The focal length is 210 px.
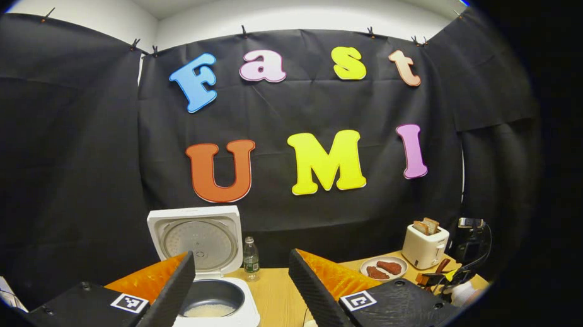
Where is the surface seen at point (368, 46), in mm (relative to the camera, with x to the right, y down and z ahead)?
(485, -741, 907)

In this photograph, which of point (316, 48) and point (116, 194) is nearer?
point (116, 194)

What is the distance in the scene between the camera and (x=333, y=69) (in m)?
0.88

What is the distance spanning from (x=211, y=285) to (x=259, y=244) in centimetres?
37.5

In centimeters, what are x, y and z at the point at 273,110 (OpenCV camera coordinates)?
(-7.3, -26.0, 84.6)

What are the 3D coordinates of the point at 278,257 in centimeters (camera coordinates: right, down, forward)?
(-3.7, 47.1, 80.2)

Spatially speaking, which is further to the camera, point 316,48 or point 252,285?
point 316,48

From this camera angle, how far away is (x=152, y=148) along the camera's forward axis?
75.9cm

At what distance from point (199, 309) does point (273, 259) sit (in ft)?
1.51

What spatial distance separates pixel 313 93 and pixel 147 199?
959 millimetres

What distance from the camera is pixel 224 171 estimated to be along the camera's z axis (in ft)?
2.65

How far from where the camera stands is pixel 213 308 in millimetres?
379

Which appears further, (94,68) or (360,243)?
(360,243)

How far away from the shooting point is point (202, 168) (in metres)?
0.79

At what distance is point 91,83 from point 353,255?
146.8cm

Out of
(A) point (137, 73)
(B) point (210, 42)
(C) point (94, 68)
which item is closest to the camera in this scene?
(C) point (94, 68)

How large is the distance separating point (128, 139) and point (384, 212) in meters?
1.24

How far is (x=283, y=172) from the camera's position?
2.734 feet

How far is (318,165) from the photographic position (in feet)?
2.80

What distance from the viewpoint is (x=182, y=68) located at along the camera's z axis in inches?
31.55

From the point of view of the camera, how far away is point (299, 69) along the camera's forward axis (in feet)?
2.86

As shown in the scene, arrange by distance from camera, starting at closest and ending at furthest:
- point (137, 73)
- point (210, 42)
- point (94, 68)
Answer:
point (94, 68) → point (137, 73) → point (210, 42)

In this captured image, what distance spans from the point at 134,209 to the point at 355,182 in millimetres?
993
